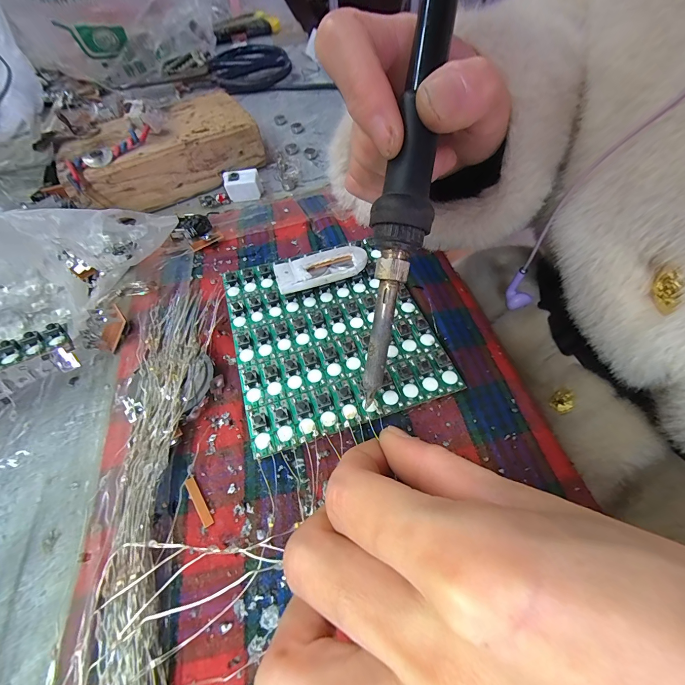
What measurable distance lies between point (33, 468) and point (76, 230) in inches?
4.91

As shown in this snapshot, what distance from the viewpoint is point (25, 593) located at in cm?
12.6

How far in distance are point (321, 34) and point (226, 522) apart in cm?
18.2

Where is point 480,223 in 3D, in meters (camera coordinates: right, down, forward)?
(0.074, -0.064, 0.177)

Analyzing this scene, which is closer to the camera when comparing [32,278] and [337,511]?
[337,511]

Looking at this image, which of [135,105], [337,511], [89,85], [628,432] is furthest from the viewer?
[89,85]

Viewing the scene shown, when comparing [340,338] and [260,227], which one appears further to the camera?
[260,227]

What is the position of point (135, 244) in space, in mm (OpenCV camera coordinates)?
(-123, -58, 196)

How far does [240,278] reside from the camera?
0.618ft

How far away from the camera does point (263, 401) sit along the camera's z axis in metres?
0.15

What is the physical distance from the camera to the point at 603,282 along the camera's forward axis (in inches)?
5.98

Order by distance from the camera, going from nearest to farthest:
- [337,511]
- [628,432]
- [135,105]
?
1. [337,511]
2. [628,432]
3. [135,105]

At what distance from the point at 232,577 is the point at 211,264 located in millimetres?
176

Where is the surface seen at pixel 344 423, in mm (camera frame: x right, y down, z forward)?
(1, 34, 139)

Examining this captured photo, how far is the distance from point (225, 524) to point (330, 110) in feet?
1.26

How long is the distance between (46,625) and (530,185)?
10.57 inches

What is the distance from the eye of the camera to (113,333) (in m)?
0.18

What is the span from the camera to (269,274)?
188mm

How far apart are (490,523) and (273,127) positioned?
38.5 centimetres

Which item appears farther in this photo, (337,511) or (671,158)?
(671,158)

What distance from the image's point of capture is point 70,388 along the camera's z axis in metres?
0.17

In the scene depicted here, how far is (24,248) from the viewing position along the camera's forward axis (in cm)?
19.4

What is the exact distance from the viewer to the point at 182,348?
165 mm
